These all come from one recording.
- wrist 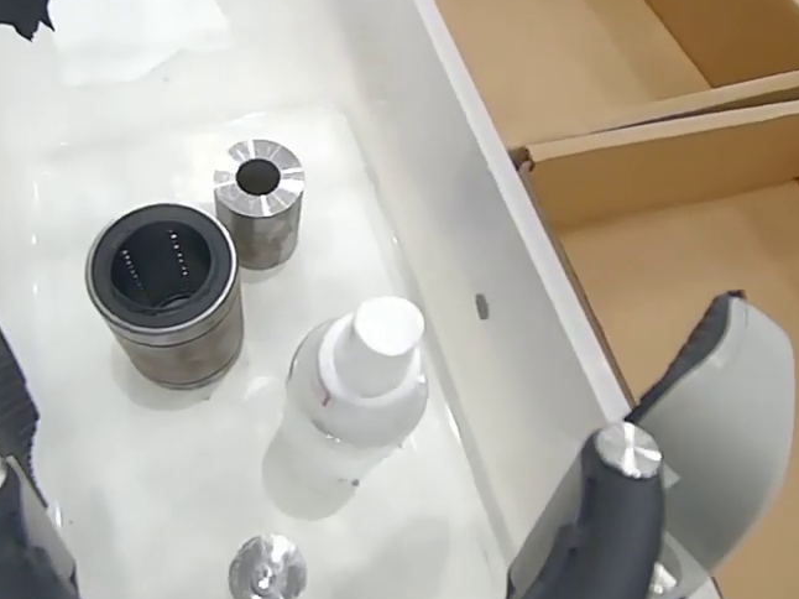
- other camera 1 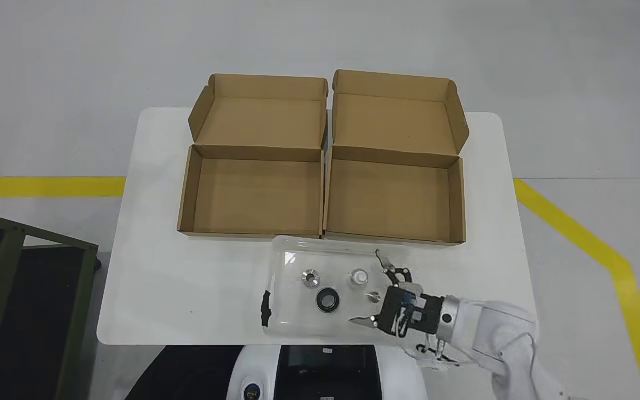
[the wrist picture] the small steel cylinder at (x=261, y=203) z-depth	9 in
